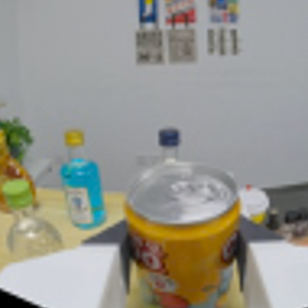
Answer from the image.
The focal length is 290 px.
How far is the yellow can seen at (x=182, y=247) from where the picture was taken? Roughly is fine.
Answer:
It's 10 centimetres away.
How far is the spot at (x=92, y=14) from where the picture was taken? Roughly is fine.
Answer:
It's 175 centimetres away.
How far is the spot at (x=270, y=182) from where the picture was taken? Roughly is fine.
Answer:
It's 218 centimetres away.
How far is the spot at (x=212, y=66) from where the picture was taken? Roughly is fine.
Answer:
It's 184 centimetres away.
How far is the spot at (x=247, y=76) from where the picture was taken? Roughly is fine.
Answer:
It's 185 centimetres away.
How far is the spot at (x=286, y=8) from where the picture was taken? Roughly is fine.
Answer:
It's 164 centimetres away.
